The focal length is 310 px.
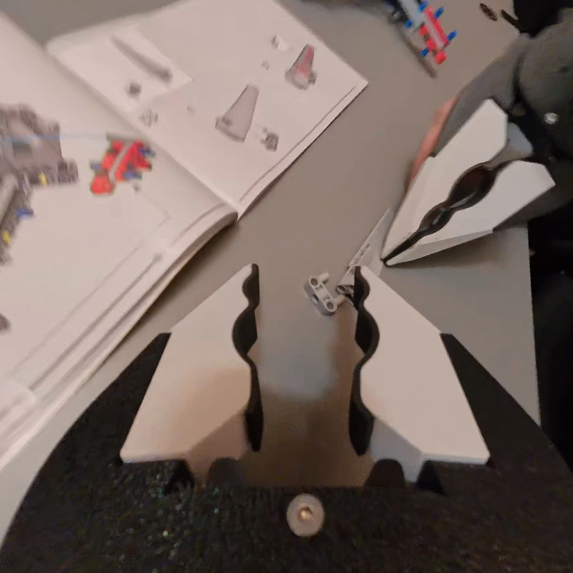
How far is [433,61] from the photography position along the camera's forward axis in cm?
34.0

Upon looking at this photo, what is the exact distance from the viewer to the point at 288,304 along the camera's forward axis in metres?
0.172

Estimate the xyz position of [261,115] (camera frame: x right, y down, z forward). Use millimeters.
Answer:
(-15, -113, 217)

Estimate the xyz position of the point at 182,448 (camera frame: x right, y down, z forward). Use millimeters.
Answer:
(-21, 33, 63)

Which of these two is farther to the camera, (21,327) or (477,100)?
(477,100)

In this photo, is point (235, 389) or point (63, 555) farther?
point (235, 389)

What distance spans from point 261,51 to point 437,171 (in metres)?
0.162

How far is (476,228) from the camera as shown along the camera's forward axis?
0.181 m

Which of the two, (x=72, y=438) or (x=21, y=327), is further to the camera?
(x=21, y=327)

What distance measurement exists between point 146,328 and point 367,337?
10.0cm

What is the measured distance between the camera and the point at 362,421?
6.9 centimetres

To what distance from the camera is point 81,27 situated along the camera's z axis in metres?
0.194

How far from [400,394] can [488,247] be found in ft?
0.784

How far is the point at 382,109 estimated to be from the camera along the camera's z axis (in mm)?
273

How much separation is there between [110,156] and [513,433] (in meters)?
0.169

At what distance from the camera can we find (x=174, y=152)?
178 mm

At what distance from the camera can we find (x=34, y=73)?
0.472 ft

